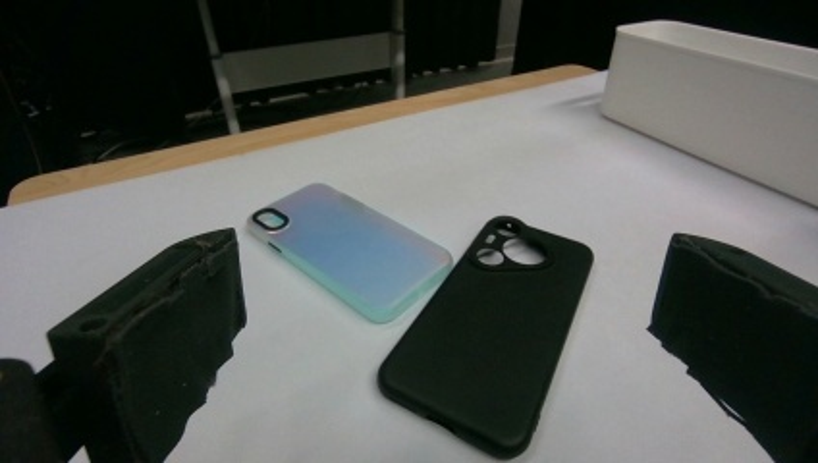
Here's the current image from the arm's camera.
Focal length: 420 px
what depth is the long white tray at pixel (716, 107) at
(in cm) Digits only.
37.9
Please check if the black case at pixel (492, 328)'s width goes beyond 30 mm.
Yes
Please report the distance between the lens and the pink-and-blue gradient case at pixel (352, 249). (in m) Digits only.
0.289
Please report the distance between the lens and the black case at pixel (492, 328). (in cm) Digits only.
22.9
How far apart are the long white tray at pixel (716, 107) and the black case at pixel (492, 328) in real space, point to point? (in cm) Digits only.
32.5
